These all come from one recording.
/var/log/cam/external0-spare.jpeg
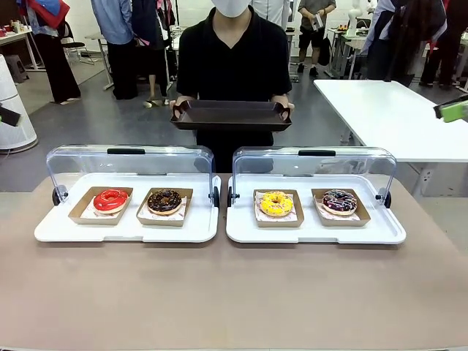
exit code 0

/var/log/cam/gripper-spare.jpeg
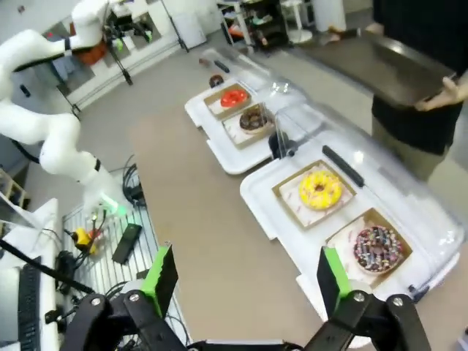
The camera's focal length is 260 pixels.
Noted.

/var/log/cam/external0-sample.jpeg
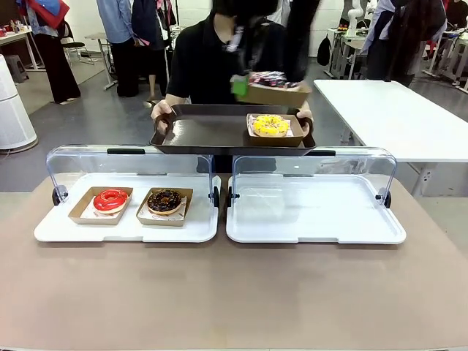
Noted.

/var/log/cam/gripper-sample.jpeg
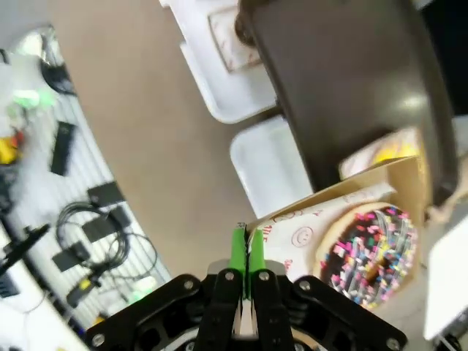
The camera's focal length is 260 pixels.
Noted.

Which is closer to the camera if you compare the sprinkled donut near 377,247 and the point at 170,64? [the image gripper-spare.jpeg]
the sprinkled donut near 377,247
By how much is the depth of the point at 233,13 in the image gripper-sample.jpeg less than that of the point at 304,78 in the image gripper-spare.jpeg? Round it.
1.9 m
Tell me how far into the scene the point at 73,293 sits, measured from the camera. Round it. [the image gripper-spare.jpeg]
approximately 0.8 m
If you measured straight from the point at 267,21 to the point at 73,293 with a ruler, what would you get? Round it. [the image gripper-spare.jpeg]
approximately 3.2 m
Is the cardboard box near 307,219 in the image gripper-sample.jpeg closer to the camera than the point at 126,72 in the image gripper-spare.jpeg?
yes
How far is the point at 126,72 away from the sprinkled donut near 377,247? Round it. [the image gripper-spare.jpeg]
approximately 4.1 m
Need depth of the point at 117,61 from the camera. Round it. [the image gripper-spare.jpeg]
approximately 3.4 m
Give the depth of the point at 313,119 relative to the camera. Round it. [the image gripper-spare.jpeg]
approximately 0.5 m
